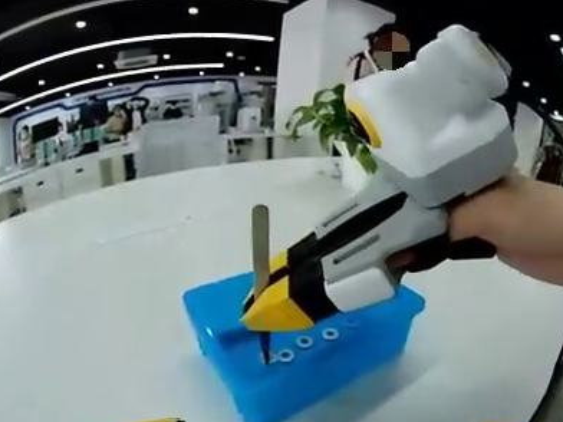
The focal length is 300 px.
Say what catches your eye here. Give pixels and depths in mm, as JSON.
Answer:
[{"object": "blue container", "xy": [316, 378], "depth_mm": 174}, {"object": "thin metal tweezers", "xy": [260, 243], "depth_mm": 171}]

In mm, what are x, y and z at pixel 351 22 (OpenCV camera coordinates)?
(612, -2056, 2716)

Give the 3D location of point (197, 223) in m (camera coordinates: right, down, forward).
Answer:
(-0.157, 0.018, 0.554)

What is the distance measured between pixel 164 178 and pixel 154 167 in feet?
2.229

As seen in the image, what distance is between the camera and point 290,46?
124.26 inches

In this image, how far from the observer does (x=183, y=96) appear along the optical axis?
15.189ft

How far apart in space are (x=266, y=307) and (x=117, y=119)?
5.209 m

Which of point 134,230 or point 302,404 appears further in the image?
point 134,230

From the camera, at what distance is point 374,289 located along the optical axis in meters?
0.131

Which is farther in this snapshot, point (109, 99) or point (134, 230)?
point (109, 99)

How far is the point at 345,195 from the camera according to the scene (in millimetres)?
731

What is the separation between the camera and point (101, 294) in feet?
1.080

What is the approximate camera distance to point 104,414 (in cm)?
16.9

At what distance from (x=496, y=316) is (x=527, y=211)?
9.69 inches

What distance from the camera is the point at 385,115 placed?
11.9cm

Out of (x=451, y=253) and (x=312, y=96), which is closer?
(x=451, y=253)

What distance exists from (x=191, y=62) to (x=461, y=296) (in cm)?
528.3

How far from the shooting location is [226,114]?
447.7 centimetres
